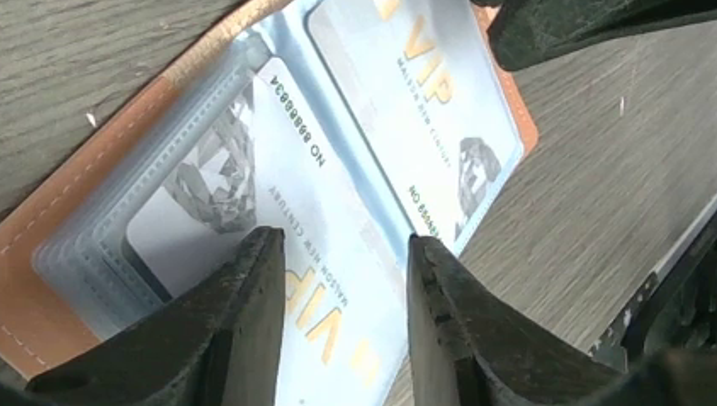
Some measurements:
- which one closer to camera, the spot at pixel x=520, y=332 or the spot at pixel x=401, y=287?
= spot at pixel x=520, y=332
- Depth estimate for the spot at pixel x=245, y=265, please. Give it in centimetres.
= 12.2
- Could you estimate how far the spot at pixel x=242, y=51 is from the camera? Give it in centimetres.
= 15.1
